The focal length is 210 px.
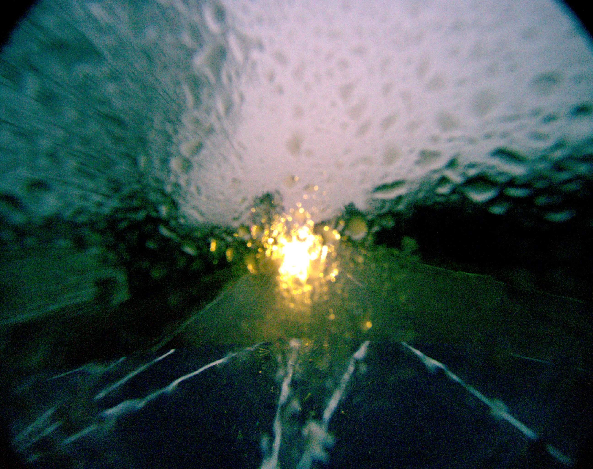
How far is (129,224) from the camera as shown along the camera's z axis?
7682 millimetres

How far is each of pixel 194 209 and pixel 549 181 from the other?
15.6m

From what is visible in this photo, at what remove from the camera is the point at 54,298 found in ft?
41.3

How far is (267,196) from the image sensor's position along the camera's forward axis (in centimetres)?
3724

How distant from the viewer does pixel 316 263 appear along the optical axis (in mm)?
12118

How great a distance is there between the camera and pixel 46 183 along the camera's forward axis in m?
5.58

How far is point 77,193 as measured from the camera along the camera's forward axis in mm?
5463

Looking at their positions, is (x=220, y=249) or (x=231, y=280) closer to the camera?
(x=231, y=280)

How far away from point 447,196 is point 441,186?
55.2 inches

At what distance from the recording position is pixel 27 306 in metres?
11.3

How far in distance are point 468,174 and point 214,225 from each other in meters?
18.0

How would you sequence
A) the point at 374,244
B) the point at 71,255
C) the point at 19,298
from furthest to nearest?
the point at 71,255
the point at 374,244
the point at 19,298

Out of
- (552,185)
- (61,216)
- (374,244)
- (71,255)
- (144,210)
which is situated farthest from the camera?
(71,255)

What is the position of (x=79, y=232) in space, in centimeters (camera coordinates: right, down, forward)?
(-624, -13, 595)

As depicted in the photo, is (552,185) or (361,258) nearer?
(552,185)

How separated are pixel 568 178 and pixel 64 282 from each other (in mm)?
31755

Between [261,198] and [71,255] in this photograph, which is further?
[71,255]

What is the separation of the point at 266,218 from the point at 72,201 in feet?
101

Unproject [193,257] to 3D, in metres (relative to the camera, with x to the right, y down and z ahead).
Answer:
(-4.76, 0.93, 9.49)

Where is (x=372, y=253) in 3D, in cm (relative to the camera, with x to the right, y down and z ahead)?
(590, 131, 1641)

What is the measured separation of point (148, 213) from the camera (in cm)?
720

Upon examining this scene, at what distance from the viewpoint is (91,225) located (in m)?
5.94

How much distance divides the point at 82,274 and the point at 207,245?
19.2 m
